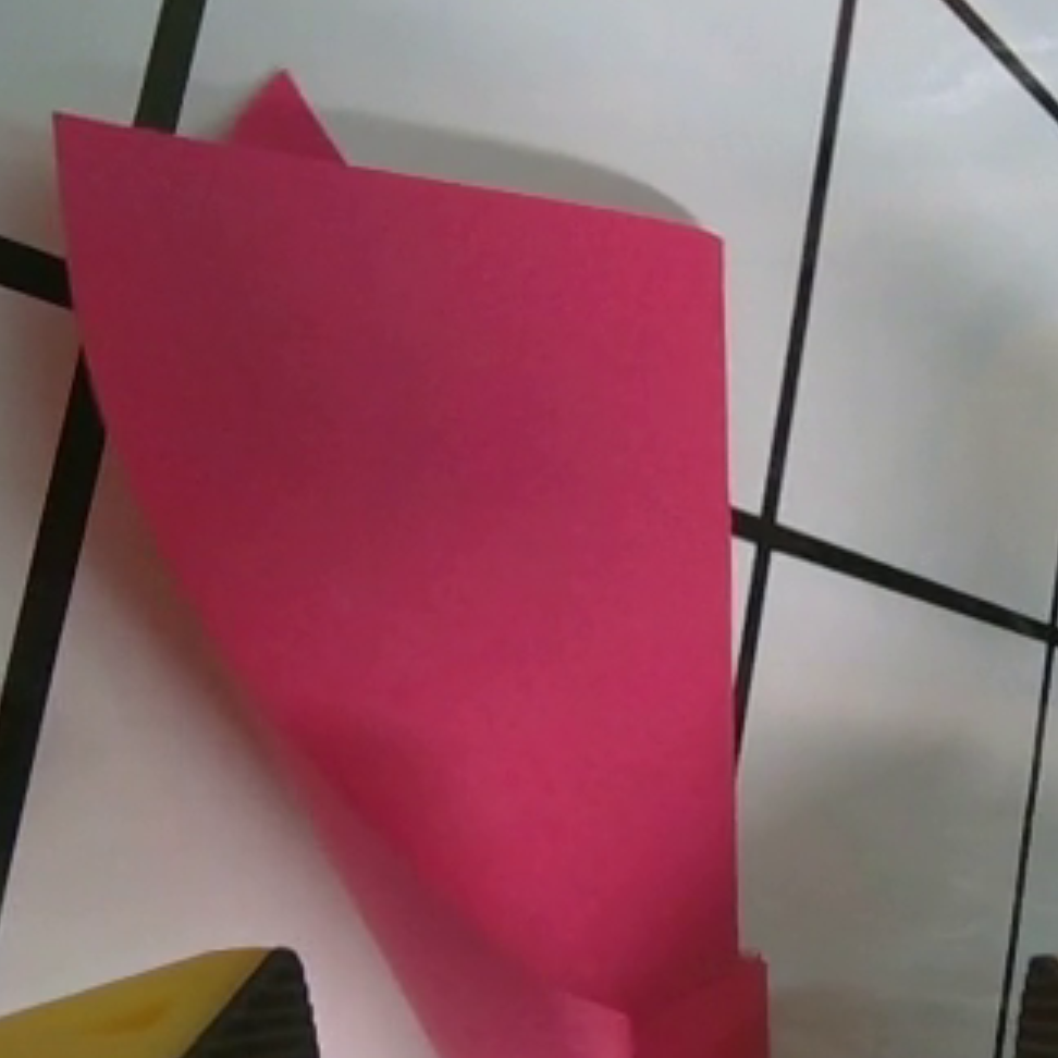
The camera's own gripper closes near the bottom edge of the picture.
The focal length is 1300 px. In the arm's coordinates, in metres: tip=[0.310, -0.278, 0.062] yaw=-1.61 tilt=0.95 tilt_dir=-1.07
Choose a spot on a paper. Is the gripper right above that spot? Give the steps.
Paper: pixel (416, 416)
Going straight down, the gripper lands at: (258, 876)
Gap right in the image ≈ 0.016 m
Gap up in the image ≈ 0.046 m
Image right, in the arm's axes = (cos(yaw), sin(yaw)) = (cos(-1.61), sin(-1.61)) = (-0.039, -0.999)
Image up, in the arm's axes = (-sin(yaw), cos(yaw)) = (0.999, -0.039)
Move = gap right × image right + gap up × image up = 0.016 × (-0.039, -0.999) + 0.046 × (0.999, -0.039) = (0.045, -0.018) m
Goal = tip + move = (0.310, -0.278) + (0.045, -0.018) = (0.355, -0.296) m
Length of the move = √(0.045² + (-0.018)²) = 0.048 m
Lined up (within 0.02 m)? 0.048 ≥ 0.02, so no
